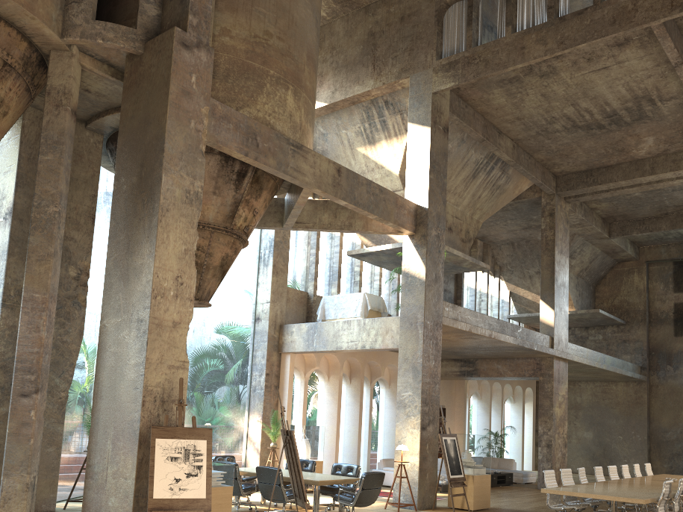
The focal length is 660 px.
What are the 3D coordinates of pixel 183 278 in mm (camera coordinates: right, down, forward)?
(-1959, 278, 8178)

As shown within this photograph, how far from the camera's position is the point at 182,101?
8.56 meters

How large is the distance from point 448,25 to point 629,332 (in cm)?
1681

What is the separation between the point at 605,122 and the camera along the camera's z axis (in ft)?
55.0

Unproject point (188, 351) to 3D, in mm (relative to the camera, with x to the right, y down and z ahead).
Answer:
(-13211, 8199, 56201)

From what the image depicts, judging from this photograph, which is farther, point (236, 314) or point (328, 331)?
point (236, 314)

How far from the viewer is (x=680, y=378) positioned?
82.5ft

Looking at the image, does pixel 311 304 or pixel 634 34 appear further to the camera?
pixel 311 304

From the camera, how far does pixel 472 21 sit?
567 inches

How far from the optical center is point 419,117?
14.7 m

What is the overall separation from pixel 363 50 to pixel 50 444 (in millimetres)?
11143

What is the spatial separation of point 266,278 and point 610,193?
1073 centimetres

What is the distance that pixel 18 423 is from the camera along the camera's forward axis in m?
7.87

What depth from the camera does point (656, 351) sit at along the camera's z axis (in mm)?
25951

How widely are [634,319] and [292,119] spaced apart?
20.2m

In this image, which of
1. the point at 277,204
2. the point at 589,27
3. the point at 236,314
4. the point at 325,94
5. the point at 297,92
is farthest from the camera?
the point at 236,314

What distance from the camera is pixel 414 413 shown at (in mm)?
13036

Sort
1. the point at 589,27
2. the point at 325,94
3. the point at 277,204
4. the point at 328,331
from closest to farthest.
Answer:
1. the point at 589,27
2. the point at 277,204
3. the point at 328,331
4. the point at 325,94

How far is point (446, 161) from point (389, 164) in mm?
2248

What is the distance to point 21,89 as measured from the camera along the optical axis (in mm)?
9131

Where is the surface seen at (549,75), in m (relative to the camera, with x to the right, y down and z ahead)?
(4.52, -3.88, 14.82)

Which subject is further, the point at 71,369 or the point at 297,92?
the point at 297,92

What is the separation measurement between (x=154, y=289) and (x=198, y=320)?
51372mm
